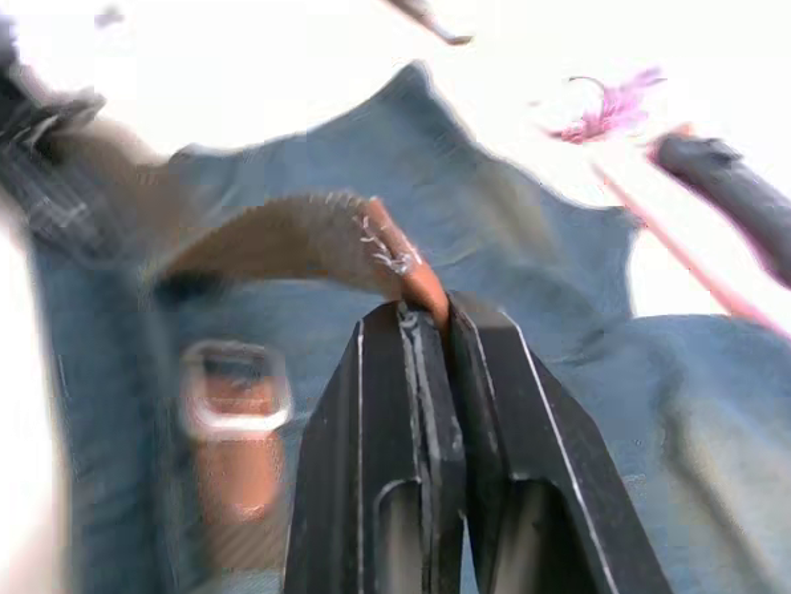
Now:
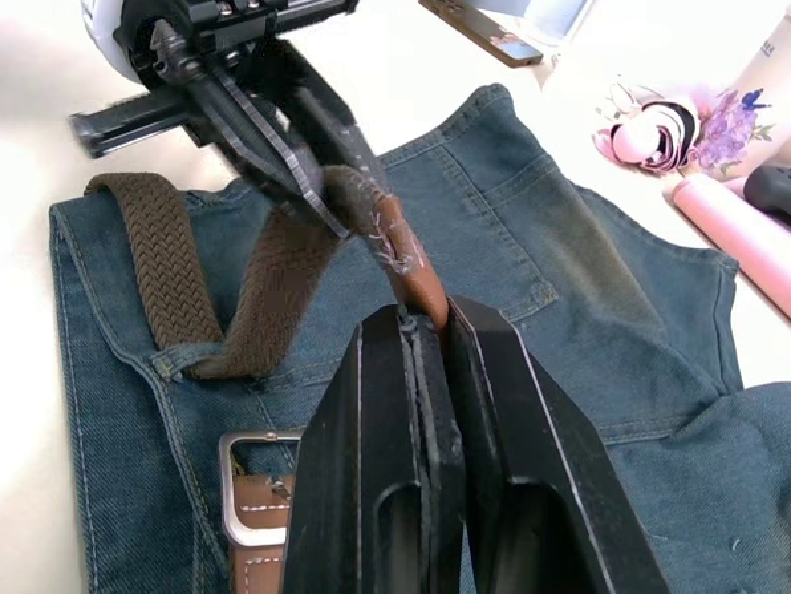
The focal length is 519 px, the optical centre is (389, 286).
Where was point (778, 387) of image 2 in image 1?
[662, 318]
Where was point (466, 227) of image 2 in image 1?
[399, 189]
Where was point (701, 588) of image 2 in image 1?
hidden
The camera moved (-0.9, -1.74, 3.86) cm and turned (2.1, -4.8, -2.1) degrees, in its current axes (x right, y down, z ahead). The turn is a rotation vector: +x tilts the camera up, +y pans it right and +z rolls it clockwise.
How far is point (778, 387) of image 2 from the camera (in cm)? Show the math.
In image 1: (662, 318)
Lens distortion: too large to triangulate
Estimated depth ~ 29.5 cm
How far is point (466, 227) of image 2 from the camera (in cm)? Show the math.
In image 1: (399, 189)
Lens distortion: small
Without the rotation = (399, 189) rotated by (-2.1, 4.8, 2.1) degrees = (446, 209)
Parallax in x = 446 - 466 = -20 px
Pixels from centre = 446 - 389 = 57 px
Depth = (focal length * move right - pixels from centre * move ahead) / parallax = (519 * (-0.9) - 57 * 3.86) / (-20) = (-467.1 - 220.02) / (-20) = -687.12 / (-20) = 34.4 cm
